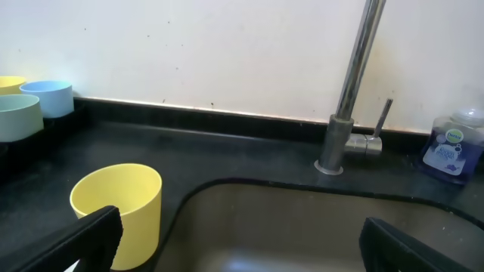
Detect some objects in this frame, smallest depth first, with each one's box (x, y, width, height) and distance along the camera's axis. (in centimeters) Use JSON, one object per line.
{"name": "yellow cup", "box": [70, 164, 92, 106], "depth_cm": 26.3}
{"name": "gray sink", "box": [155, 184, 329, 88], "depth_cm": 31.1}
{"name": "black tray", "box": [0, 106, 89, 75], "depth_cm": 34.8}
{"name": "pale green cup", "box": [0, 94, 44, 48], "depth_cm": 35.4}
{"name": "metal faucet", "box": [315, 0, 77, 175], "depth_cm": 37.7}
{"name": "purple soap bottle", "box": [417, 109, 67, 75], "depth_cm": 38.0}
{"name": "light blue cup", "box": [20, 81, 54, 37], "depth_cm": 43.2}

